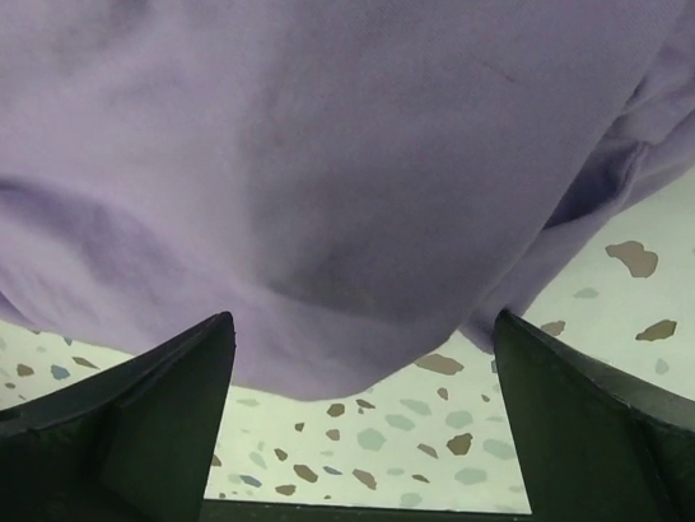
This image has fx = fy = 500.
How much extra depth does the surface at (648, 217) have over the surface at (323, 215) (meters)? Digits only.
0.030
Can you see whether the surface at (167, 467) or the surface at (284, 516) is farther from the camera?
surface at (284, 516)
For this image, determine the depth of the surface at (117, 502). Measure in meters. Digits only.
0.083
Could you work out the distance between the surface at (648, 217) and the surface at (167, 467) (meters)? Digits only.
0.162
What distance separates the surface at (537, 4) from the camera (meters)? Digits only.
0.100
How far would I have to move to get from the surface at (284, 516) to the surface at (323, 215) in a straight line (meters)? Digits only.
0.296
